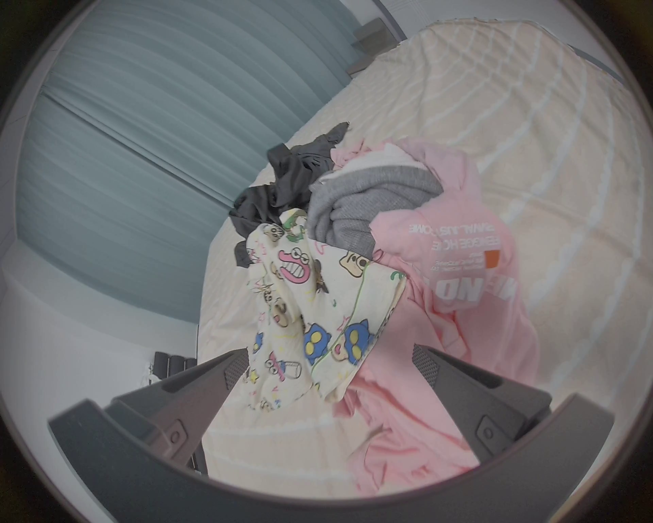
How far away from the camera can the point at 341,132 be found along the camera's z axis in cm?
44.0

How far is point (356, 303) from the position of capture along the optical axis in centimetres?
17.1

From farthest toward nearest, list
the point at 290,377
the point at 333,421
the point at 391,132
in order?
the point at 391,132
the point at 290,377
the point at 333,421

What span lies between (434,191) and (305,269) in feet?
0.576

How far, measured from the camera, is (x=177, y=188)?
0.970 meters

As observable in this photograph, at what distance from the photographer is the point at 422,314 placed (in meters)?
0.132

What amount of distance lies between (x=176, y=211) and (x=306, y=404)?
60.27 inches

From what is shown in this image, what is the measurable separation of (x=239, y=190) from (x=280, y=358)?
1.321 meters

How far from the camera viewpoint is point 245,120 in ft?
2.931

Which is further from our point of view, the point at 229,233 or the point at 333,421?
the point at 229,233

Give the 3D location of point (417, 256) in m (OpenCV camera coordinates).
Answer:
(0.074, -0.004, 0.132)

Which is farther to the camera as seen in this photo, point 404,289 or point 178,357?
point 178,357

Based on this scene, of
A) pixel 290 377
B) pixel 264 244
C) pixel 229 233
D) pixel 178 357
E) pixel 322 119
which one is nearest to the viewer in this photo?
pixel 290 377

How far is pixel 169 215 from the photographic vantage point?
3.476 ft

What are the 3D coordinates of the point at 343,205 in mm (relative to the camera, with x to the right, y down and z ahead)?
(19, -60, 182)

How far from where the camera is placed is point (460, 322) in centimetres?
11.5

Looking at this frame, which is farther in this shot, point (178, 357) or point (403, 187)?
point (178, 357)

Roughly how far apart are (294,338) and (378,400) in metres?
0.128

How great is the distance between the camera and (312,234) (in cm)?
22.3

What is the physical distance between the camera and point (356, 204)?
173mm

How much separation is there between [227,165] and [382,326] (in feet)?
4.504

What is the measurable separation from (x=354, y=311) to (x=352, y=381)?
0.070 m

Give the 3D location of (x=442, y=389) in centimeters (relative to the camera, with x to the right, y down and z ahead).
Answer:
(5.2, 5.7, 5.8)
